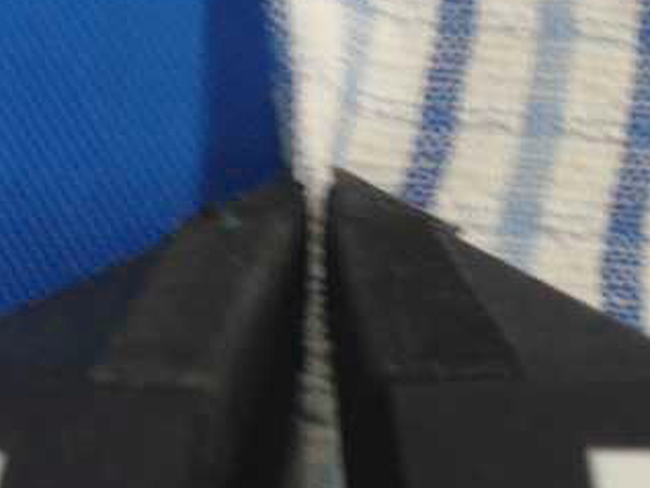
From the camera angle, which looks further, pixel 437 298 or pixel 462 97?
pixel 462 97

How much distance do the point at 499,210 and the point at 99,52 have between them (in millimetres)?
54

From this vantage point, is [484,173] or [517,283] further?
[484,173]

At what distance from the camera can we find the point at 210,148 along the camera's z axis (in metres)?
0.160

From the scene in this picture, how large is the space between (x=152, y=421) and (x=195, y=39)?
82 millimetres

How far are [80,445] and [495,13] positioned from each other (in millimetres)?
104

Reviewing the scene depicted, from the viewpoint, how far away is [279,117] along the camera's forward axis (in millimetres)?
161

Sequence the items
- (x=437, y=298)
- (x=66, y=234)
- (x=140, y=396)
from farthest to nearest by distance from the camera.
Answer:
(x=66, y=234) → (x=437, y=298) → (x=140, y=396)

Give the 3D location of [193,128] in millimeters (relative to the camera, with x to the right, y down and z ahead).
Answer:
(-16, -14, 160)

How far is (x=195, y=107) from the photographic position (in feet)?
0.527

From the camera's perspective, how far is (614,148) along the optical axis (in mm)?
169

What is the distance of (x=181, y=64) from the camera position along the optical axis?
161 mm

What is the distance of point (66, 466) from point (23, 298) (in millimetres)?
78

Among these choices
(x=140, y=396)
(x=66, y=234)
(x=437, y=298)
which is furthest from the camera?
(x=66, y=234)

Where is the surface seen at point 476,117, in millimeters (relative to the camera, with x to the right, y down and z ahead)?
(19, -16, 167)

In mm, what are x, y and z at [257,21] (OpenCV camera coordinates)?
(-8, -28, 162)

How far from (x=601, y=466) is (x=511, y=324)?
1.04 inches

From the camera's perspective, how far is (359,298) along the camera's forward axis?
11.4cm

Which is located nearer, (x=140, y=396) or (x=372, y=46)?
(x=140, y=396)

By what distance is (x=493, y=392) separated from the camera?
9.2 cm

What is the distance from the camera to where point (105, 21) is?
6.32 inches

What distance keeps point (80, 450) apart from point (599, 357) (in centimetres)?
3.8

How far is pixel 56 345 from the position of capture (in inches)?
3.92
